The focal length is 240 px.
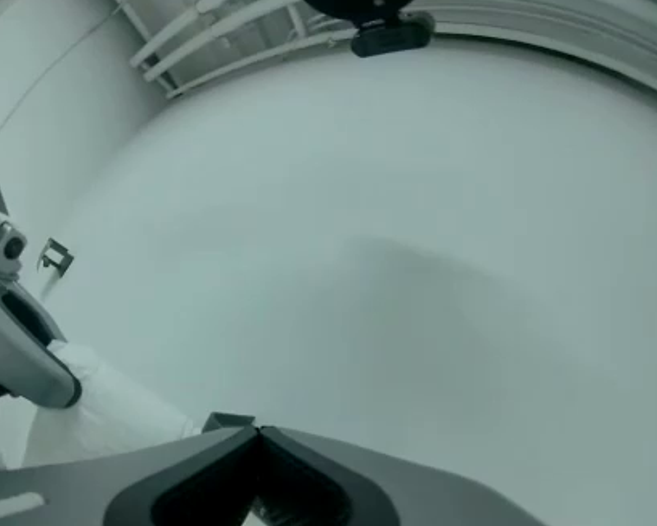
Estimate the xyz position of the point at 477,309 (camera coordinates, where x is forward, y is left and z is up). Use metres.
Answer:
(0.264, -0.169, -0.046)

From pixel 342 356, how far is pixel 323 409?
0.061 meters

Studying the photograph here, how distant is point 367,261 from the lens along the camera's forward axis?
32.6cm

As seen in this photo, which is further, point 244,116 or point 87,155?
point 87,155

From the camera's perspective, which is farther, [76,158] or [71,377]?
[76,158]

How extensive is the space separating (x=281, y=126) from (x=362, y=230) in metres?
0.478

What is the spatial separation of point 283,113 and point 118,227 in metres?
0.639

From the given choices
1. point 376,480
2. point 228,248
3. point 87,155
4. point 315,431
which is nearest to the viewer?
point 376,480

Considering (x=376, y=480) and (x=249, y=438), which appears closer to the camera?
(x=376, y=480)

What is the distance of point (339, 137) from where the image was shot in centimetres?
53.5

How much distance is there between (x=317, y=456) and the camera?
6.8 centimetres

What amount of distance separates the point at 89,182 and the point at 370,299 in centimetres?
218.4

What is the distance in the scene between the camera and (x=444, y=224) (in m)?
0.342

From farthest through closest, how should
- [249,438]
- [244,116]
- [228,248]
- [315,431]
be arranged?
[244,116] > [228,248] > [315,431] > [249,438]

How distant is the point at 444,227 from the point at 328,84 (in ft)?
2.428

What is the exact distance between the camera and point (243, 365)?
266 mm

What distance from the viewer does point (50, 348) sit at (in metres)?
0.080

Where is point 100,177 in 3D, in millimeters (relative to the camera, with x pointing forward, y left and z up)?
(1171, 1465, 665)

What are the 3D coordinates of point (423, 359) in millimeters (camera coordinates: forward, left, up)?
(243, -102, -95)

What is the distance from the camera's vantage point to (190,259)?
40.4cm

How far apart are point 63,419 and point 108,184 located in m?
1.467

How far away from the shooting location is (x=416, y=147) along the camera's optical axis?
1.508 feet

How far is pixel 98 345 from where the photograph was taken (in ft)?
1.080
